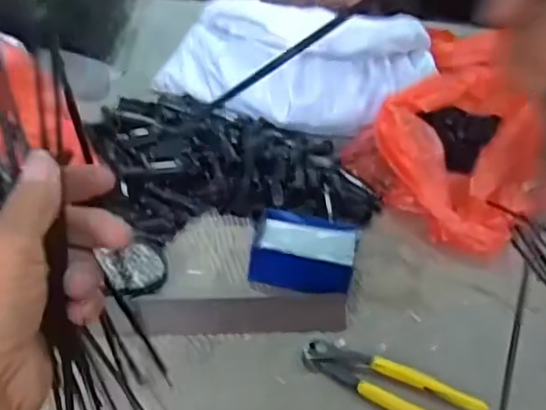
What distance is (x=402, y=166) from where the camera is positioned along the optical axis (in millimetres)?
794

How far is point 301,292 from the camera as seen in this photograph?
64.6 cm

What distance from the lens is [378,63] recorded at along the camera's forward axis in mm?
969

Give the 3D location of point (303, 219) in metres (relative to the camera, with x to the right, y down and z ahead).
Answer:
(0.035, 0.019, 0.708)

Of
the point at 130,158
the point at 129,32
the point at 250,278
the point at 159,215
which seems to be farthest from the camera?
the point at 129,32

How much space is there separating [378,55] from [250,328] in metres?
0.537

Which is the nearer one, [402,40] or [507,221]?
[507,221]

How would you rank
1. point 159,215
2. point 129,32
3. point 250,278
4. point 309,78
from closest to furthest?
point 250,278 → point 159,215 → point 309,78 → point 129,32

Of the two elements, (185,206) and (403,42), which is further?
(403,42)

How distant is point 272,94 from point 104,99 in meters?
0.293

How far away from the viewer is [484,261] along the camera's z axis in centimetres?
72.3

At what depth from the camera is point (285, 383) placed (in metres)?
0.529

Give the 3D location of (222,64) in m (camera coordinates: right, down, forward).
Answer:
(-0.079, -0.213, 0.991)

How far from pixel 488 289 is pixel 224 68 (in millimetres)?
526

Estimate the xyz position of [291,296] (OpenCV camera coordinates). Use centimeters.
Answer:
(1.9, 9.8, 64.4)

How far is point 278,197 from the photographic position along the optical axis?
2.490ft

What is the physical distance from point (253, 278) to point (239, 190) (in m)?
0.159

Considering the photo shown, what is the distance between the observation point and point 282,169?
818 mm

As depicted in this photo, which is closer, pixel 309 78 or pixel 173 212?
pixel 173 212

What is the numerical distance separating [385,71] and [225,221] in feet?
1.294

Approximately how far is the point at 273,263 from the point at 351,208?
0.176 meters

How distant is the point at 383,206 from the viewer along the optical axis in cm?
81.8

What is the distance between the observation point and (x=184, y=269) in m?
0.667
